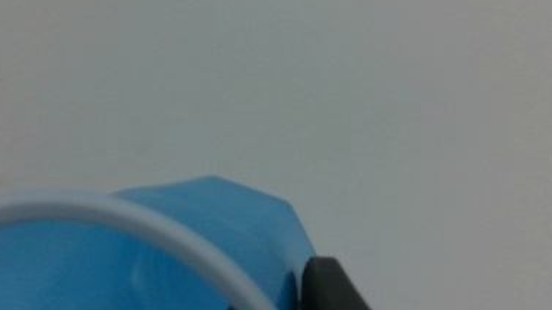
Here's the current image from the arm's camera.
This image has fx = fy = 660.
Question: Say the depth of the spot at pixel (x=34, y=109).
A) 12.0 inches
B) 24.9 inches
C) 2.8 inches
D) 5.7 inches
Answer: A)

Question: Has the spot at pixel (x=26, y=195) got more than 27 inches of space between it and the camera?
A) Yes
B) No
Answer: B)

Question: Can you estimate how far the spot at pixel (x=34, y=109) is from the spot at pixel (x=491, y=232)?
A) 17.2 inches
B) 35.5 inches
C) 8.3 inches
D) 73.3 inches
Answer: C)

